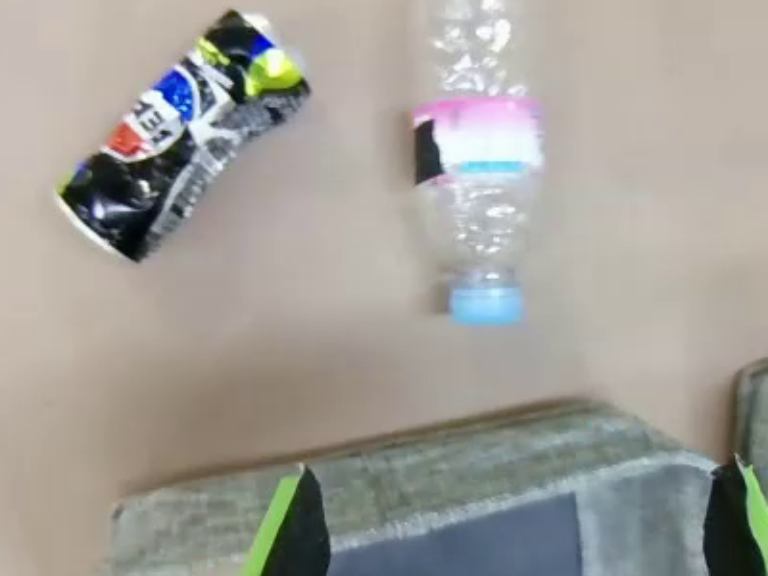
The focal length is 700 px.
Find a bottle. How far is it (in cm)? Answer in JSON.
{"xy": [475, 118], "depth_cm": 28.2}
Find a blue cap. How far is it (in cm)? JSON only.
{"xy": [475, 304], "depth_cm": 30.4}
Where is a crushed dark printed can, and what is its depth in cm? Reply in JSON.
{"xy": [235, 85], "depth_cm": 25.9}
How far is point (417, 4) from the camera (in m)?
0.320
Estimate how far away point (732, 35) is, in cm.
37.3
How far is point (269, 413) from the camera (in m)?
0.318
